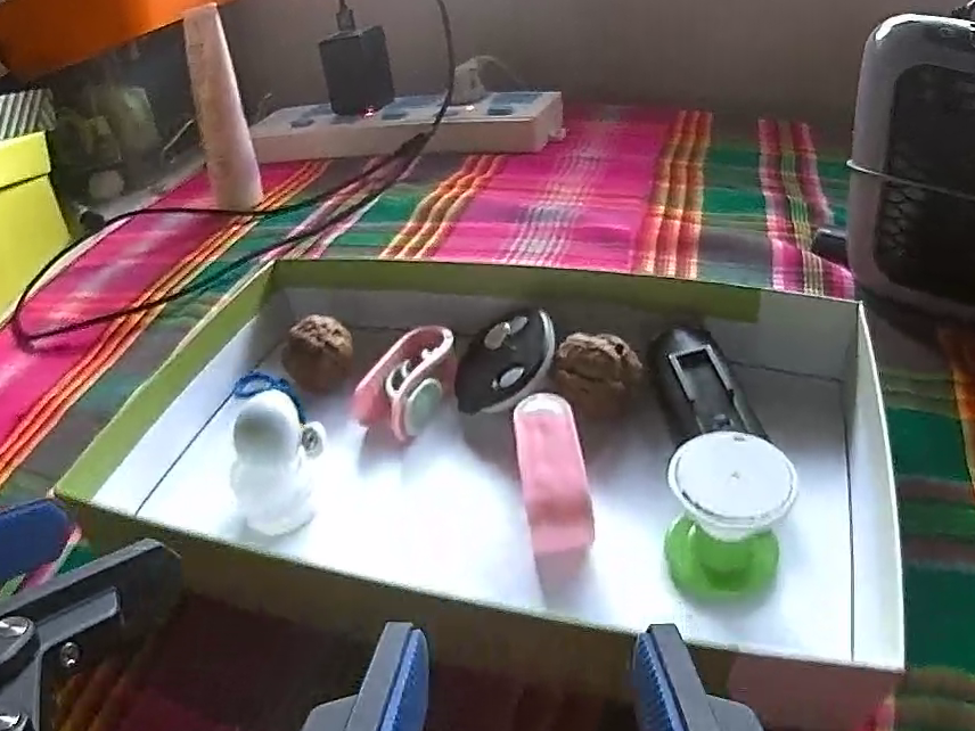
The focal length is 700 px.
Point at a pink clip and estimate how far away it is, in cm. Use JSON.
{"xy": [399, 395], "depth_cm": 23.4}
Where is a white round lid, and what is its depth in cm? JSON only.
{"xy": [734, 482], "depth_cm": 17.3}
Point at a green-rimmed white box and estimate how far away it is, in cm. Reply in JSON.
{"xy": [417, 528], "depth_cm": 21.5}
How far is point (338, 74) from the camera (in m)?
0.463
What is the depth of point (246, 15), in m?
0.560
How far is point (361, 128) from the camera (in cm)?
46.3
